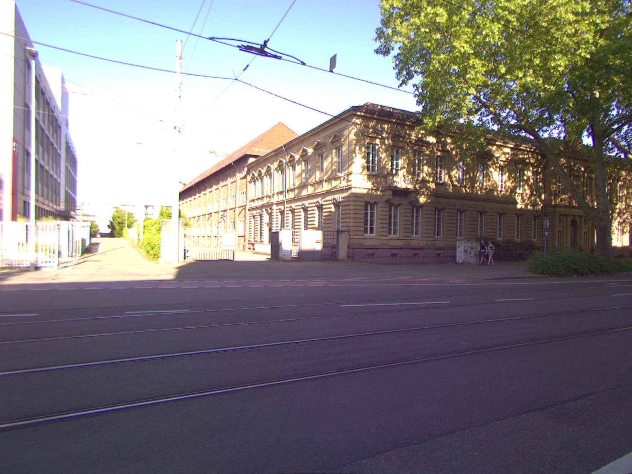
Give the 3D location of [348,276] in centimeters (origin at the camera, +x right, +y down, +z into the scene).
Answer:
(140, 159, 1642)

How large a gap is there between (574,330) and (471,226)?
91.9 feet

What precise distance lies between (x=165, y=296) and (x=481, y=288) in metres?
9.69

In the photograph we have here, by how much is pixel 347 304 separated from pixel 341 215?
19410 millimetres

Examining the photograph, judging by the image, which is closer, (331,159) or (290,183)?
(331,159)

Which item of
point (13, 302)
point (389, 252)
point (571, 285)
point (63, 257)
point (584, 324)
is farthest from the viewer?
point (389, 252)

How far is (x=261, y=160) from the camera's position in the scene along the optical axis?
43934 millimetres

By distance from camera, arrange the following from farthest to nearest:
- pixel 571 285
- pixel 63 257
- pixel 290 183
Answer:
pixel 290 183 > pixel 63 257 > pixel 571 285

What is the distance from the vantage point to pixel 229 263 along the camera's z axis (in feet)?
68.0

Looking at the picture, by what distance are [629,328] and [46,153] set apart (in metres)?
67.1

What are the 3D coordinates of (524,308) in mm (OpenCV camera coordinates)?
(4708, 1556, 8717)

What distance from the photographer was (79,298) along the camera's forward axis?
924cm

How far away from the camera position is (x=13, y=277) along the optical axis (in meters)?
13.9

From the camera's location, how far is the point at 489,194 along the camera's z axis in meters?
34.5

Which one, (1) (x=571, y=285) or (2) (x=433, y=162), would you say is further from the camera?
(2) (x=433, y=162)

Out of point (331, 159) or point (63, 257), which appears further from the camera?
point (331, 159)

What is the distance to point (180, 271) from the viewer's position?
17.0 meters

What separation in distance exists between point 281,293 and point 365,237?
59.3 feet

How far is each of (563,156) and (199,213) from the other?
5757cm

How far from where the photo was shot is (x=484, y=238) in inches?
1181

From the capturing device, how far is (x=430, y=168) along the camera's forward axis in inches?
1208

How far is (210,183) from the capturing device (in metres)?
66.6

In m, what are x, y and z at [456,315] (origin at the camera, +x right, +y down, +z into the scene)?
(2.86, 1.53, 7.85)
